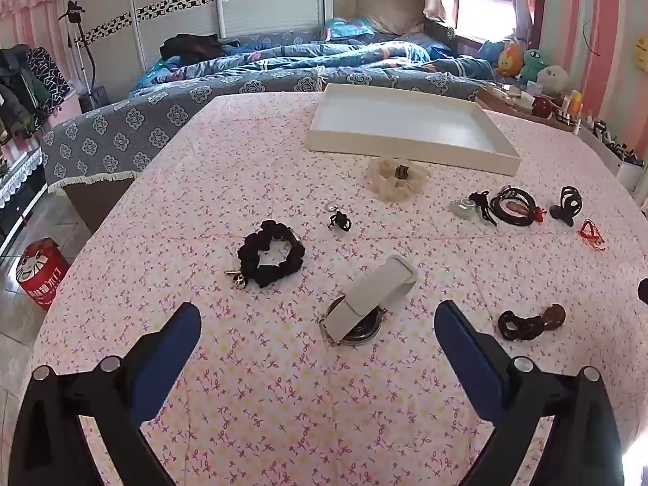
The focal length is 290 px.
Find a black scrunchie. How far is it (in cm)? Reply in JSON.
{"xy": [270, 256], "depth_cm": 26.9}
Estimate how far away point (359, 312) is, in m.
0.194
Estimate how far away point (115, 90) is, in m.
2.404
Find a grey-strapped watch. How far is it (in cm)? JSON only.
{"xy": [369, 300], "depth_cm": 19.5}
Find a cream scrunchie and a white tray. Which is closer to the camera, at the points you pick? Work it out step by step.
Cream scrunchie: pixel (397, 178), depth: about 33.9 cm
White tray: pixel (413, 148), depth: about 37.4 cm
Depths: 33.9 < 37.4
Closer to the camera: cream scrunchie
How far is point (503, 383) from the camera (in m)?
0.056
